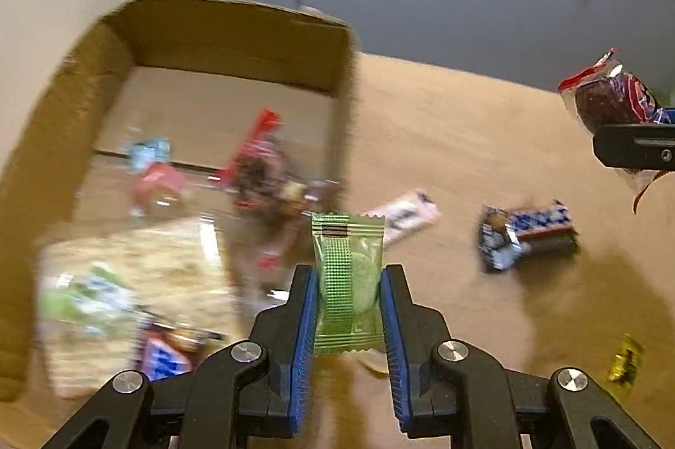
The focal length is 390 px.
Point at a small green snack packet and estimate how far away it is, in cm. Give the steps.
Pixel: (348, 280)
Edge pixels: (348, 213), (348, 352)
Size in the image = 352 - 213 = 139 px
True size ≈ 4.6 cm
Distance = focal length * true size / size in the image = 390 * 4.6 / 139 = 12.9 cm
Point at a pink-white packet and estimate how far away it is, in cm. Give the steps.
Pixel: (404, 215)
Edge pixels: (395, 199), (413, 233)
Size in the image = sqrt((413 - 395)^2 + (233 - 199)^2) = 38 px
True size ≈ 2.3 cm
Distance = focal length * true size / size in the image = 390 * 2.3 / 38 = 23.6 cm
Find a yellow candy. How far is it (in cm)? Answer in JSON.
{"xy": [626, 358], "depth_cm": 20.4}
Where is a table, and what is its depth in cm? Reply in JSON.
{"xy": [516, 321], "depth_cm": 21.5}
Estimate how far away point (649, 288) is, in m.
0.239
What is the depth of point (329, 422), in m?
0.172
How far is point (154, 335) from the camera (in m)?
0.129
